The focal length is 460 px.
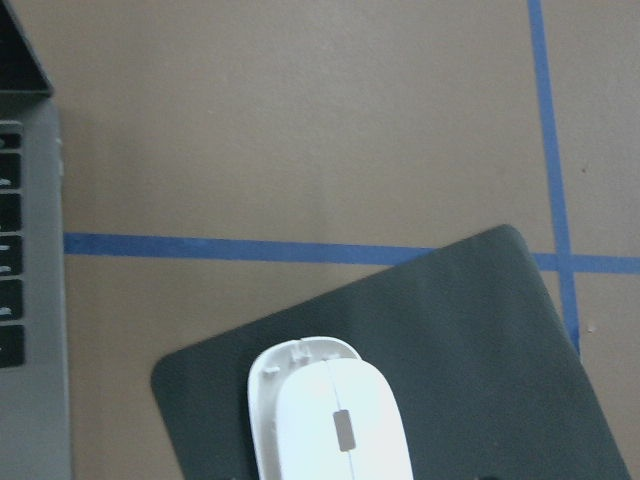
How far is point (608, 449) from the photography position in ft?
0.845

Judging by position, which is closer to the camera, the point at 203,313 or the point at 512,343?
the point at 203,313

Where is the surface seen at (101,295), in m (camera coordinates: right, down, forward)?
(-0.100, 0.025, 0.213)

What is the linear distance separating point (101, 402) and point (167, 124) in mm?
135

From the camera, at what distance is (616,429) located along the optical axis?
0.261 meters

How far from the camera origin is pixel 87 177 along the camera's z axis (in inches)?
8.60

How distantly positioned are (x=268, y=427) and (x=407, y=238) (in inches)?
4.69

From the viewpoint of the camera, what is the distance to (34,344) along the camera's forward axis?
0.197 meters

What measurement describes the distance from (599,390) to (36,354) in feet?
0.949

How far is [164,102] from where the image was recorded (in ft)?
0.770

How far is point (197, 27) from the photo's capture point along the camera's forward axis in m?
0.244

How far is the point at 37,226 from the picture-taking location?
0.204 meters

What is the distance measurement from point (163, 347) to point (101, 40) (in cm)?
15.5

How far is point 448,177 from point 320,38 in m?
0.106

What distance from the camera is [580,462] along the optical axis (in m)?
0.253

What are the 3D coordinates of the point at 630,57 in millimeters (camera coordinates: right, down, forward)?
(206, -123, 306)

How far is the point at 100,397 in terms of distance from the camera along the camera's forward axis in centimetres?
20.6

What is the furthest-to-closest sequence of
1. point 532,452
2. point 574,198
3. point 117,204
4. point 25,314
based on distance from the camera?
1. point 574,198
2. point 532,452
3. point 117,204
4. point 25,314

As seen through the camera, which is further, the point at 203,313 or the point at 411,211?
the point at 411,211

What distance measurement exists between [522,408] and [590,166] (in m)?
0.152

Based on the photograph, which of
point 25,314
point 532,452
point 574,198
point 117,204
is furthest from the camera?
point 574,198

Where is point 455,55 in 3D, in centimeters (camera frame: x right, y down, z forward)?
(8.1, -11.1, 27.7)

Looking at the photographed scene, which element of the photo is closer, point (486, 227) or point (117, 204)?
point (117, 204)
